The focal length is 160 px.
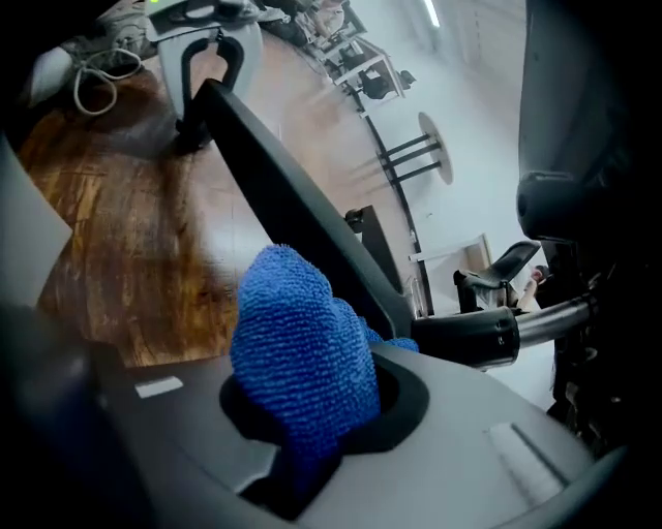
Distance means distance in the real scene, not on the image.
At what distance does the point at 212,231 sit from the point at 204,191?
0.06 metres

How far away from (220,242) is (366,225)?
0.26 meters

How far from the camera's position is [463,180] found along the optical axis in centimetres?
176.0

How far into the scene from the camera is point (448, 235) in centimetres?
201.4

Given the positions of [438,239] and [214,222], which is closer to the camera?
[214,222]

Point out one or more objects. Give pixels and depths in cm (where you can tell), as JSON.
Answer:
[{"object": "cloth", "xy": [300, 362]}, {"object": "leg", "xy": [279, 195], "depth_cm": 9.7}, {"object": "central column", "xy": [477, 335]}]

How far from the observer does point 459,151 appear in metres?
1.69

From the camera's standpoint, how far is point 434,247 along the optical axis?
213.5cm

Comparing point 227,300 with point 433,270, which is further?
point 433,270

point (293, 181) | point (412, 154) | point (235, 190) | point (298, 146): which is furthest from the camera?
point (412, 154)

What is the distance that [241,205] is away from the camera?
201 mm

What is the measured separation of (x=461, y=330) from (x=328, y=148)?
0.66 metres

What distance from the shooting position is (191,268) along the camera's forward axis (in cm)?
13.5

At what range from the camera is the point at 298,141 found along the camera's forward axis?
0.36 meters

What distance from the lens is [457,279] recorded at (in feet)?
3.18

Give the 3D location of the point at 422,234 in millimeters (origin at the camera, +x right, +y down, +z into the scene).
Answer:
(1440, -412, 2198)

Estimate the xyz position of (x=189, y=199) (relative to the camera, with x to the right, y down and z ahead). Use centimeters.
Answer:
(-16.6, -7.2, 14.2)

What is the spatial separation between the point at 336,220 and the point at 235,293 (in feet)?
0.49
